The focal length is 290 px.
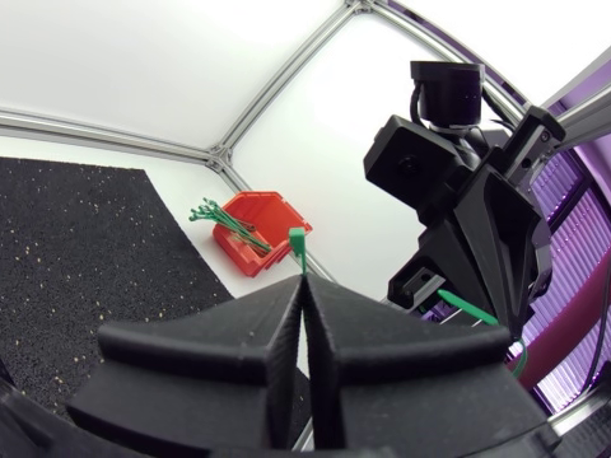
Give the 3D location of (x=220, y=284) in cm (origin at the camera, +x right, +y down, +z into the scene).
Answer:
(-15.3, 10.2, 50.4)

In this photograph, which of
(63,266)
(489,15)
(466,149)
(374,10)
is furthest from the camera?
(374,10)

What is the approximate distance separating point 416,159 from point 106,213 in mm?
460

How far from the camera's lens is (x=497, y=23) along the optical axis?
422mm

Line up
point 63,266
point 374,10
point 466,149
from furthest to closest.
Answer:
1. point 374,10
2. point 63,266
3. point 466,149

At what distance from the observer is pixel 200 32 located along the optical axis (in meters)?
0.516

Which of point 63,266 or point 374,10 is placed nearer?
point 63,266

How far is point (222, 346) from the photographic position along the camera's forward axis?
0.132 feet

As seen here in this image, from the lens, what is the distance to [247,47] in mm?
657

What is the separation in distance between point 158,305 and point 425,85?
41.2 centimetres

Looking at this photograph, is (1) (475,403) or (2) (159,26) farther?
(2) (159,26)

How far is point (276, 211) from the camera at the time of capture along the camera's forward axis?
76.4cm

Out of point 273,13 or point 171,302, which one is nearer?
point 171,302

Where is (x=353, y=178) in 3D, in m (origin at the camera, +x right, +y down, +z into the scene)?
(0.137, -0.143, 0.809)

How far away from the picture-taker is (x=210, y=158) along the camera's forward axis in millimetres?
876

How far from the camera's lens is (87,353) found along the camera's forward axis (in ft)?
0.743

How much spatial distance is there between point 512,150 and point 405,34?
0.820 meters

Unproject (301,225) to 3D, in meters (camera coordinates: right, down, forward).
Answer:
(-0.012, -0.008, 0.749)

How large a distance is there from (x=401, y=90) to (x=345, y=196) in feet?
1.168

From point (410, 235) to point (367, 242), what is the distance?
125mm

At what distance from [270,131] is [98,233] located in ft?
2.120

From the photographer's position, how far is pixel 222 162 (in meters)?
0.901

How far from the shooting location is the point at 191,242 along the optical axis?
0.550 m
